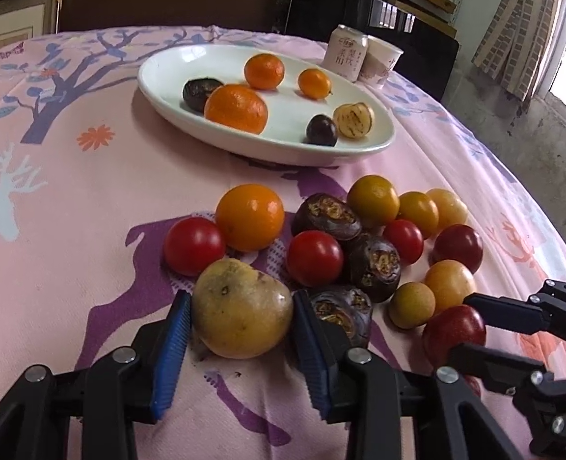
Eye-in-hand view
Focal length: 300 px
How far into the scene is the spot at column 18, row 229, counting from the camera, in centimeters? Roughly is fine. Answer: 13 centimeters.
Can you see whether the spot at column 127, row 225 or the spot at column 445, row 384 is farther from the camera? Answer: The spot at column 127, row 225.
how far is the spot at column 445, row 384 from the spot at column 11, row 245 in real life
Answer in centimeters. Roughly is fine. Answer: 21 centimeters.
